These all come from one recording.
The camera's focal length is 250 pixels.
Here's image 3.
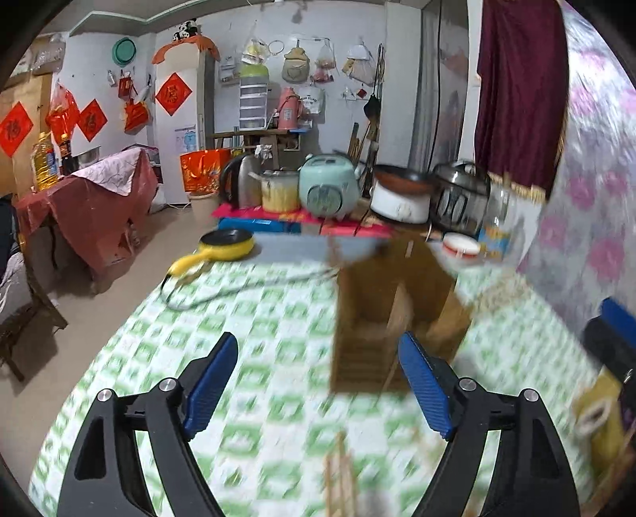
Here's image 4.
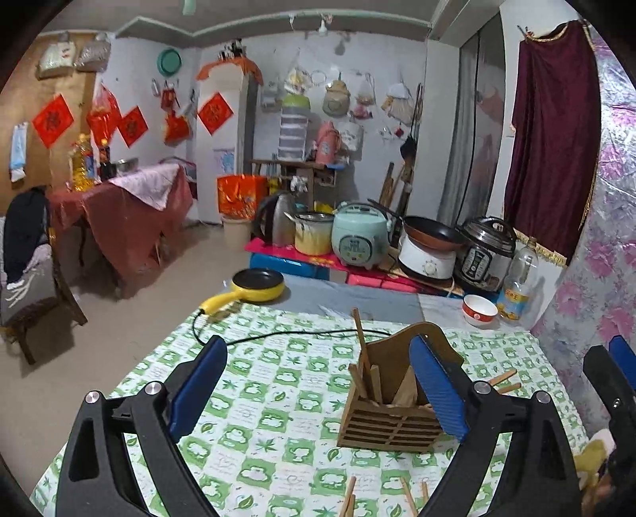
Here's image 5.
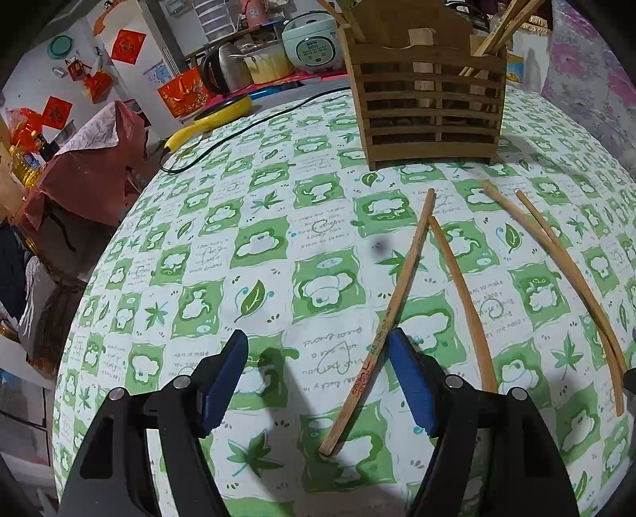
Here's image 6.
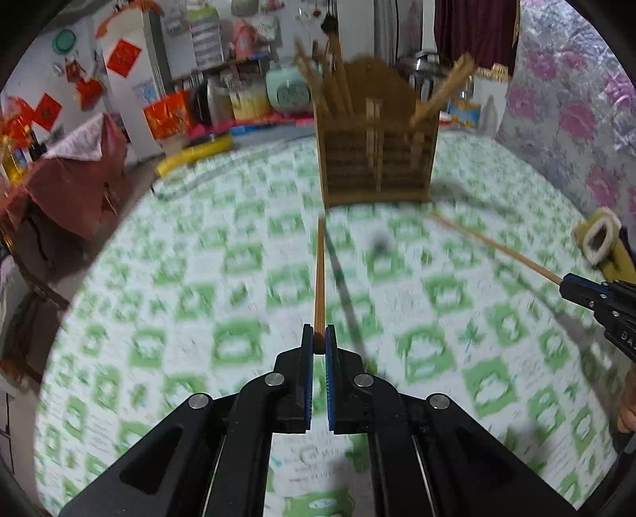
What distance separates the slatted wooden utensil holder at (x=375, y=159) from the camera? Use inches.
10.3

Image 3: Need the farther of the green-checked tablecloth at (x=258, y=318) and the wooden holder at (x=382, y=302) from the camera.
green-checked tablecloth

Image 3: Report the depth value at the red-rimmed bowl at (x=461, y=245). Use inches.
24.5

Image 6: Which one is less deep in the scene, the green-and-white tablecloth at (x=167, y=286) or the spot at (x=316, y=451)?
spot at (x=316, y=451)

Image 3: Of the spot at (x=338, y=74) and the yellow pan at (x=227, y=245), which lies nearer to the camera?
yellow pan at (x=227, y=245)

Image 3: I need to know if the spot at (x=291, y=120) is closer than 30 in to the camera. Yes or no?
no

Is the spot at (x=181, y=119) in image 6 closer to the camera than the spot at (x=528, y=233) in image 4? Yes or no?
no

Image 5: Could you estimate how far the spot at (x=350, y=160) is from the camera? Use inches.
8.9

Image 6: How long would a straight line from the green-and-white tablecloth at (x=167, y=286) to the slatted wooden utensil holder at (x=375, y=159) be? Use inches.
10.9

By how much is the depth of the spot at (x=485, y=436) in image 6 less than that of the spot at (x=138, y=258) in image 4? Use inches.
49.0

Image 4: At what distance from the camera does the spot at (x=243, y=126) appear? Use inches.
77.4

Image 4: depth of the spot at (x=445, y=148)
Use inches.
69.0

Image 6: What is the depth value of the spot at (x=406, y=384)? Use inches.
6.0

